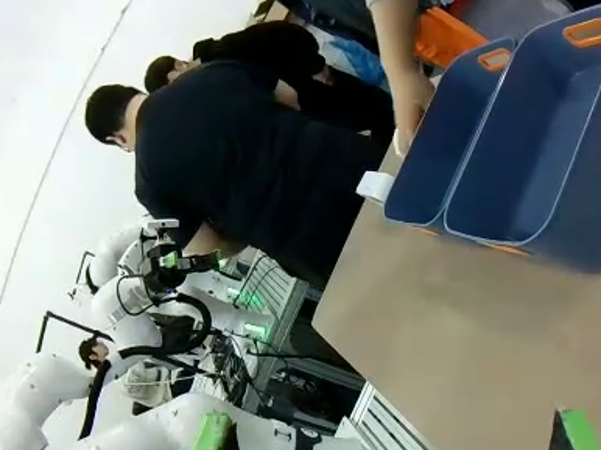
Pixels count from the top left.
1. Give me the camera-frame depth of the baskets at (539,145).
About 648 millimeters
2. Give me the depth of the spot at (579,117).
About 606 millimeters
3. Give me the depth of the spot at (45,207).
About 4674 millimeters
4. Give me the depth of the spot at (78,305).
About 4871 millimeters
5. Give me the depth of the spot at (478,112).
About 844 millimeters
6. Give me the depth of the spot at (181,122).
About 1365 millimeters
